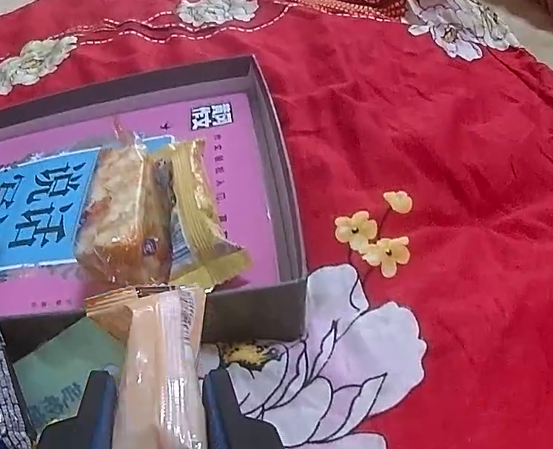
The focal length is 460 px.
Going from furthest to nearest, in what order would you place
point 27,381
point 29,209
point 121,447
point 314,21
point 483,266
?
point 314,21
point 29,209
point 483,266
point 27,381
point 121,447

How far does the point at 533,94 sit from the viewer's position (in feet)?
1.139

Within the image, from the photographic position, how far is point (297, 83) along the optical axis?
351 mm

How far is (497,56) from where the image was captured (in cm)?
40.2

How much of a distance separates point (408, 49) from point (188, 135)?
22.6 cm

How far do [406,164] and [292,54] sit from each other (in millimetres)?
174

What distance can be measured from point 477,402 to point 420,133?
186 mm

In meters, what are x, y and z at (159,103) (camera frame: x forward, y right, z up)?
(0.351, -0.091, 0.099)

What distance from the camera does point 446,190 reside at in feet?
0.874

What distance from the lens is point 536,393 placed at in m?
0.163

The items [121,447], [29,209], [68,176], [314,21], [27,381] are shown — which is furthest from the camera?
[314,21]

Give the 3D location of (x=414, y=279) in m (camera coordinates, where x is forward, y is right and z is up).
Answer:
(0.214, 0.068, -0.025)

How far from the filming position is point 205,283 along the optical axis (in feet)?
0.689

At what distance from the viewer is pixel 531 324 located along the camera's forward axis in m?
0.184

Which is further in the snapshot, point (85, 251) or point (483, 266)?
point (483, 266)

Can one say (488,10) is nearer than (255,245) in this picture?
No

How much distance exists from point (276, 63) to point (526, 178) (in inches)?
8.74

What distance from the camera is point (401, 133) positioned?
294 mm

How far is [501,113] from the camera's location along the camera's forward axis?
0.320 m

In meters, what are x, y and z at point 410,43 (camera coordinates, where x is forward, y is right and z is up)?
(0.399, 0.135, 0.171)

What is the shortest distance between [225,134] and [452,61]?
235 mm

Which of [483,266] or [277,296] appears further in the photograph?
[483,266]

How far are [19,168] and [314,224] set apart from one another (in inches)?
9.10
